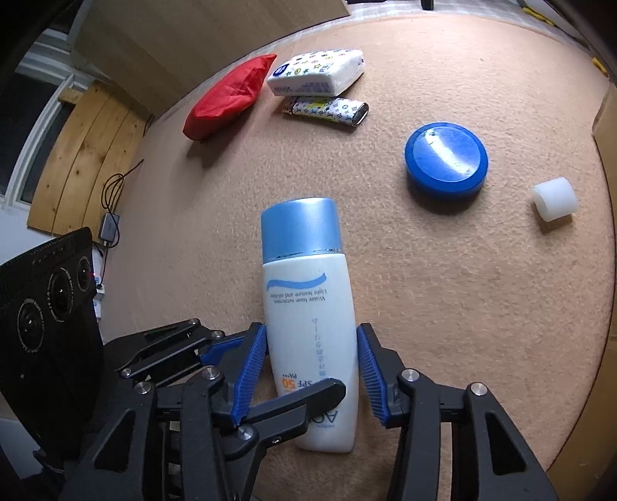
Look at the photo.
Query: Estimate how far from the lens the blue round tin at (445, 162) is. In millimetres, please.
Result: Approx. 99 mm.
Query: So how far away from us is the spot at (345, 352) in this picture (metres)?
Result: Approx. 0.10 m.
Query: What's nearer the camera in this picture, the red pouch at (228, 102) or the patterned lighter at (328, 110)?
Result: The patterned lighter.
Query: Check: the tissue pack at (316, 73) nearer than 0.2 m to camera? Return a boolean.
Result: True
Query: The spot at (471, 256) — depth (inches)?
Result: Approx. 4 in.
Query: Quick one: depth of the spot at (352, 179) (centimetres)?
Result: Approx. 14 cm.
